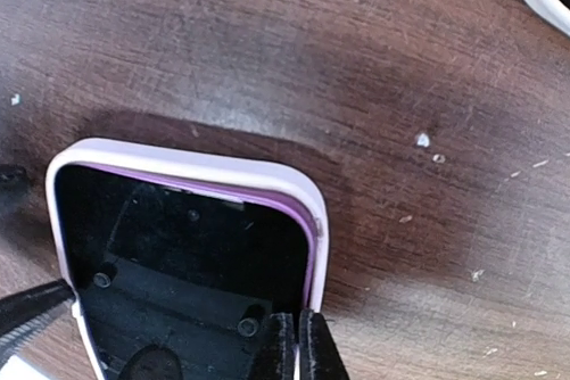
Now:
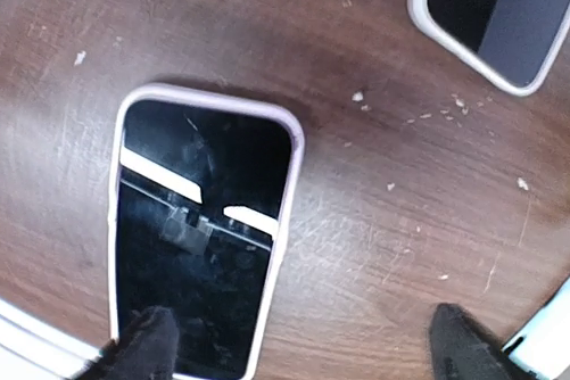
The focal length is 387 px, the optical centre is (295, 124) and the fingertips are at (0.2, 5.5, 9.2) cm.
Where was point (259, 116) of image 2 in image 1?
[238, 187]
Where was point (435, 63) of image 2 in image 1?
[556, 70]
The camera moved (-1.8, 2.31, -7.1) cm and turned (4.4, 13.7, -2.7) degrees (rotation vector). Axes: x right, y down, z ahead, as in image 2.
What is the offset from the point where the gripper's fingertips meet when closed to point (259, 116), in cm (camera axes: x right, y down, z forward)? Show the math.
Match in image 1: (238, 187)
Lens distortion: small
Without the rotation = (238, 187) rotated by (-4.4, -13.7, 2.7) degrees = (132, 218)
Parallax in x = 132 - 259 = -127 px
Pixels from centre = 132 - 295 = -163 px
Depth = (focal length * move right - pixels from centre * move ahead) / parallax = (387 * (-1.8) - (-163) * (-7.1)) / (-127) = (-696.6 - 1157.3) / (-127) = -1853.9 / (-127) = 14.6 cm
Right of the camera = (x - centre x) * depth / focal length = (259 - 295) * 14.6 / 387 = -1.4 cm
Down from the camera = (y - centre y) * depth / focal length = (116 - 124) * 14.6 / 387 = -0.3 cm
Offset = (right, down, depth) - fingertips = (-1.4, -0.3, 14.6) - (0.2, 5.5, 9.2) = (-1.6, -5.8, 5.4) cm
Is that point where the fingertips would close? no
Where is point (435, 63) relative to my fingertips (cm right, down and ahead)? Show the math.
Match in image 1: (556, 70)
Lens distortion: large, but it mostly cancels out here
Without the rotation = (556, 70) rotated by (-4.4, -13.7, 2.7) degrees = (438, 113)
Parallax in y = 113 - 63 = 50 px
Pixels from centre = 113 - 124 = -11 px
Depth = (focal length * move down - pixels from centre * move ahead) / parallax = (387 * 2.31 - (-11) * (-7.1)) / 50 = (893.97 - 78.1) / 50 = 815.87 / 50 = 16.3 cm
Right of the camera: about 6.2 cm
Down from the camera: about -2.7 cm
Offset = (right, down, depth) - fingertips = (6.2, -2.7, 16.3) - (0.2, 5.5, 9.2) = (6.0, -8.2, 7.1) cm
Is that point where the fingertips would close? no
